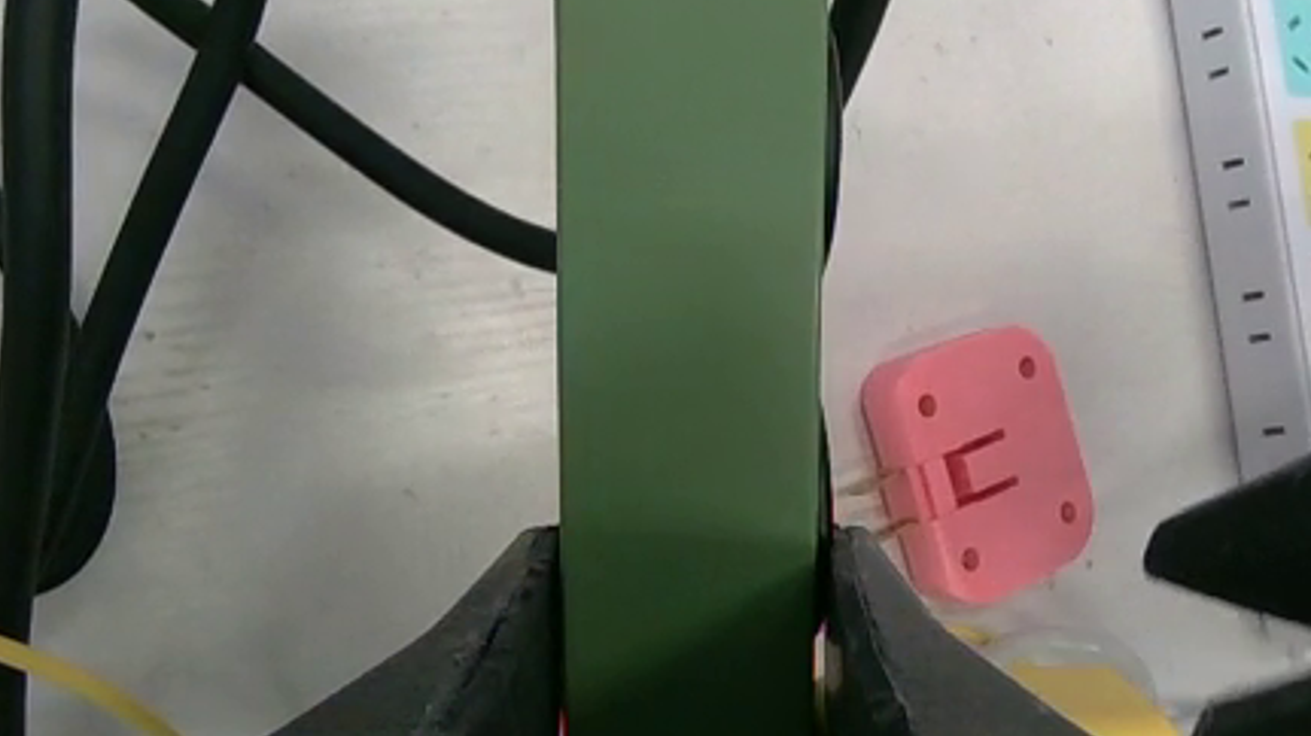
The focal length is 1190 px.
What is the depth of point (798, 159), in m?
0.120
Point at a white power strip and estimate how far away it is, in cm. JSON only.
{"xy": [1303, 156], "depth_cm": 36.7}
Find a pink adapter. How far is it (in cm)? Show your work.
Pixel: (984, 479)
Edges: (945, 344), (1012, 593)
Size in the image = √((1012 - 945)² + (593 - 344)²) = 258 px
Real size ≈ 6.6 cm
Depth = focal length × real size / size in the image = 1190 × 6.6 / 258 = 30.4 cm
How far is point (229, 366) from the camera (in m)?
0.225
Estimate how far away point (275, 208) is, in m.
0.233
